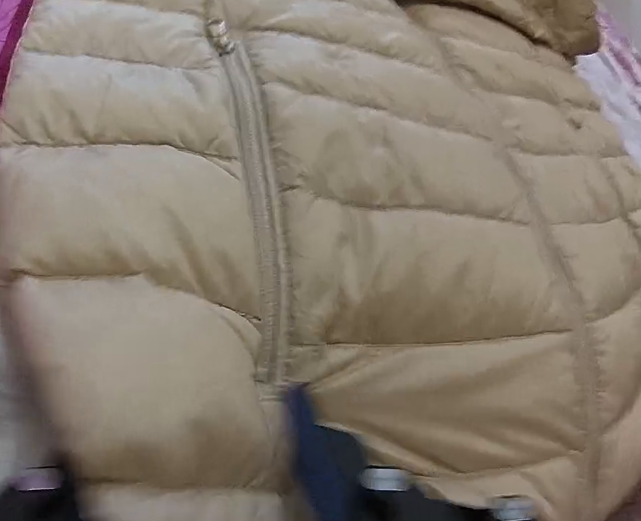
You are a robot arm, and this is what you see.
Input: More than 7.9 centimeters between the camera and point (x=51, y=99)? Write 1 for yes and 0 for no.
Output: 1
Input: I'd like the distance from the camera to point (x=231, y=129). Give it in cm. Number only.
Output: 14.2
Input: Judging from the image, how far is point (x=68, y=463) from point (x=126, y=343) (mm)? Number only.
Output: 32
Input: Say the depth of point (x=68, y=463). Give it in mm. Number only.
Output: 78
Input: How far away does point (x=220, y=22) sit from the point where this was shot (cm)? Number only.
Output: 17.5
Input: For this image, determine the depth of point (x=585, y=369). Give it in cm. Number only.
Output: 15.1
